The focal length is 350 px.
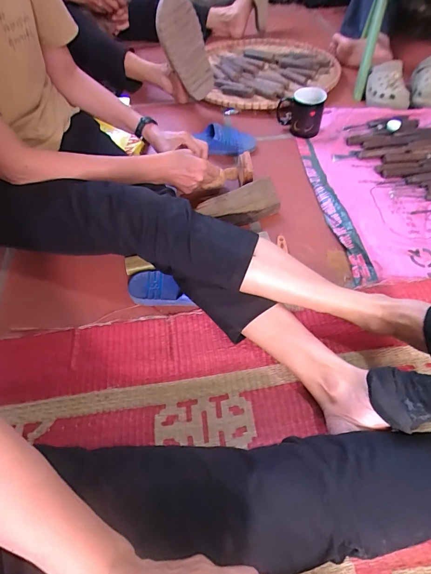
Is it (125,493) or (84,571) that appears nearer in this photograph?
(84,571)

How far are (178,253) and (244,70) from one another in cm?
88.5

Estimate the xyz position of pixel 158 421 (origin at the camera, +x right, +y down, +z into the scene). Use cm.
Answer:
(-8.3, 19.4, 50.1)

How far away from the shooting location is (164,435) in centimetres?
49.0

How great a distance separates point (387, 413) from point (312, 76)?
3.443 feet

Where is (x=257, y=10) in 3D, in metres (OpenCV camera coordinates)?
(0.150, -0.994, 1.244)

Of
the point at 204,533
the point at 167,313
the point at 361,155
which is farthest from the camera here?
the point at 361,155

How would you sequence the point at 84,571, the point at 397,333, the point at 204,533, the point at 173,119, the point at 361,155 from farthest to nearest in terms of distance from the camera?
the point at 173,119, the point at 361,155, the point at 397,333, the point at 204,533, the point at 84,571

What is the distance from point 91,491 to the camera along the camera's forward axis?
0.345 metres

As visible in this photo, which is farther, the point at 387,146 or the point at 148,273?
the point at 387,146

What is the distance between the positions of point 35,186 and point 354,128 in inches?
30.37

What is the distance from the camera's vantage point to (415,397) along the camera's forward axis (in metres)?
0.393

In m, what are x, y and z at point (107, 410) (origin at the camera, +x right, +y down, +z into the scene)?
(-0.160, 0.182, 0.513)

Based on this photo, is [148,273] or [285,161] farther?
[285,161]

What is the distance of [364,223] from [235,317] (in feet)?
1.155

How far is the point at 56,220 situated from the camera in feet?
1.749

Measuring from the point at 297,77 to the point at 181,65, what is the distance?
0.424 meters

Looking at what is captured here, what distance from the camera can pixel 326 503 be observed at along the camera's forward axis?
348mm

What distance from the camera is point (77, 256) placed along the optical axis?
64.8cm

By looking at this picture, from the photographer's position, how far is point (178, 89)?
0.939m

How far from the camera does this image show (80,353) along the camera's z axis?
55.3 cm

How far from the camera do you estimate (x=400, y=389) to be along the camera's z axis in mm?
407
